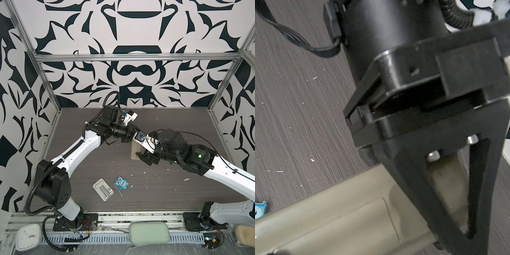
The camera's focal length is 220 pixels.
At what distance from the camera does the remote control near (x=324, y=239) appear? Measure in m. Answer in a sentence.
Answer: The camera is 0.100 m from the remote control near (x=324, y=239).
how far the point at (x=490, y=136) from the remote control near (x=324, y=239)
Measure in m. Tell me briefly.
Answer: About 0.091 m, straight-line.
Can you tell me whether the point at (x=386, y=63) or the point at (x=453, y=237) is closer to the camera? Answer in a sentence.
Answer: That would be the point at (x=386, y=63).
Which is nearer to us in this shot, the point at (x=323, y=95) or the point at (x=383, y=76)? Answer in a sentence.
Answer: That's the point at (x=383, y=76).
